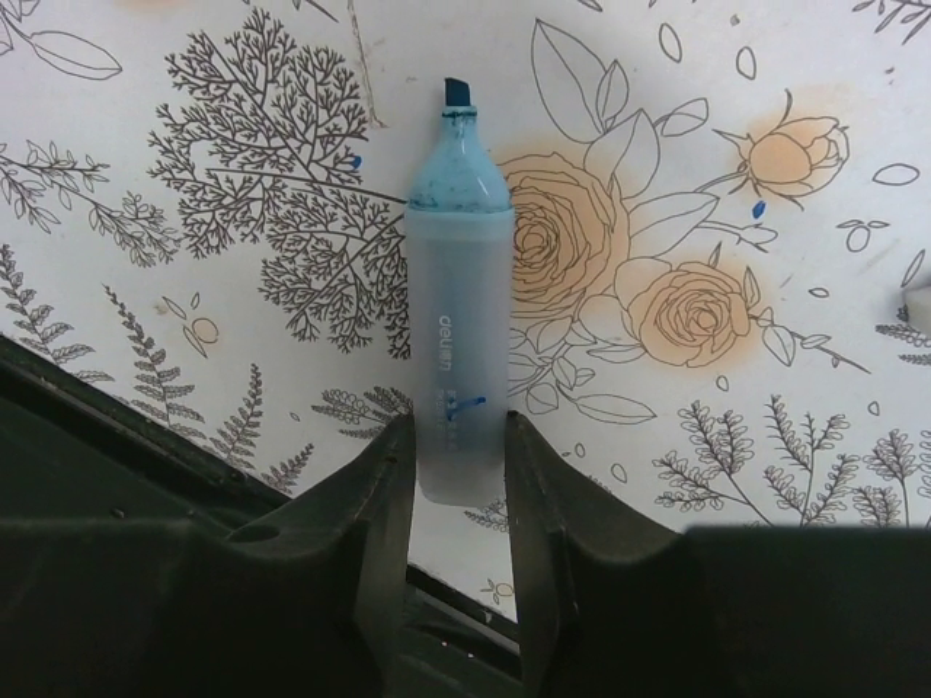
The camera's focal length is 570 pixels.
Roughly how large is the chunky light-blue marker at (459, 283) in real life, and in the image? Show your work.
Actual size: about 10.3 cm
Opposite edges: (459, 80), (459, 505)
Size in the image = 505 - 80 = 425 px
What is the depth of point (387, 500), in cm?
9.3
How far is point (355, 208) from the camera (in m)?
0.13
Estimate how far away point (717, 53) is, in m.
0.11
